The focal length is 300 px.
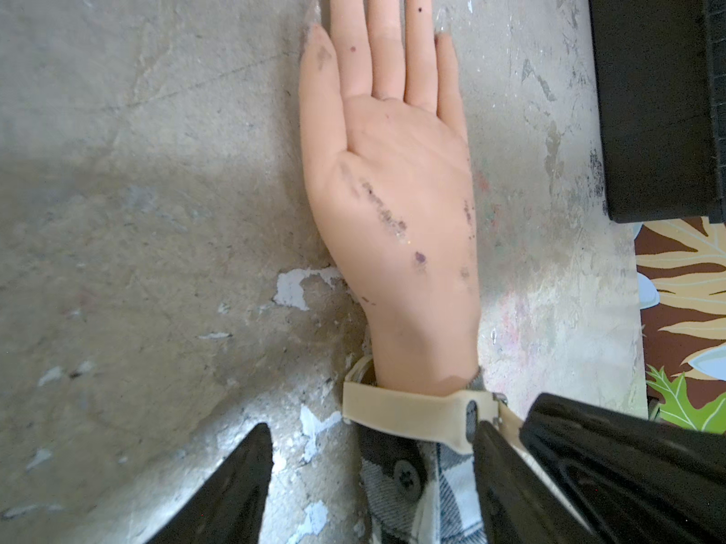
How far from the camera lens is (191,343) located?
10.8 cm

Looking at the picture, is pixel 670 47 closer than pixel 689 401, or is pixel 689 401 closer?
pixel 670 47

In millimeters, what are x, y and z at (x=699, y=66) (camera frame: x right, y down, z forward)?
(354, -203, 300)

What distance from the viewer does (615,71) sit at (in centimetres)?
36.4

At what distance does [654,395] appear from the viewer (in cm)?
53.6

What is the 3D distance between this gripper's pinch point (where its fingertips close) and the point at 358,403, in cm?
3.4

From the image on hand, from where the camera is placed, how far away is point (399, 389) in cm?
12.4

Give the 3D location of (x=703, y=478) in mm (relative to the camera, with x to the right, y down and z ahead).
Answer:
(83, 47, 70)

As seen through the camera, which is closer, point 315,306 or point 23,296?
point 23,296

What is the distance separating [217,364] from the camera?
113mm

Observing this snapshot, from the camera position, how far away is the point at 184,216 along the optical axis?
108mm

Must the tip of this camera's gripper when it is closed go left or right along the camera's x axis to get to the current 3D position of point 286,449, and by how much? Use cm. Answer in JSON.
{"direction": "left", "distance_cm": 3.5}

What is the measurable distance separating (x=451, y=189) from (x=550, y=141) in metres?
0.231

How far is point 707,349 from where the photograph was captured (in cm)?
47.3

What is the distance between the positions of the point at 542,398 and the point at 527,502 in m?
0.046

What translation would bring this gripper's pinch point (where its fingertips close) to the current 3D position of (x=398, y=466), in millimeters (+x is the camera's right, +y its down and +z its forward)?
(10, 25, 29)

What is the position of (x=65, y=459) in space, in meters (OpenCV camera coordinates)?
(-0.083, 0.049, 0.090)

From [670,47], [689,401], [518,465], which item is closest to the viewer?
[518,465]

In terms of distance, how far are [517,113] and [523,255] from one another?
0.375 feet

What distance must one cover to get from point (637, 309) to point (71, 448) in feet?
2.124

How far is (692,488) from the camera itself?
0.229 feet

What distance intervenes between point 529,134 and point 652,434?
251 millimetres

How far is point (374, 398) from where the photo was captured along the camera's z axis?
123 mm

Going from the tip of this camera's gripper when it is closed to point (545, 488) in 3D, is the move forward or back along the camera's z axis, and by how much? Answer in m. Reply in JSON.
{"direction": "back", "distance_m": 0.029}

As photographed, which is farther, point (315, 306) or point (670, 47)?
point (670, 47)

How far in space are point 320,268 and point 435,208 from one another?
5.6cm

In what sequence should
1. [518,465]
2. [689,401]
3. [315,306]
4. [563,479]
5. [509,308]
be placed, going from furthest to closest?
[689,401]
[509,308]
[315,306]
[563,479]
[518,465]
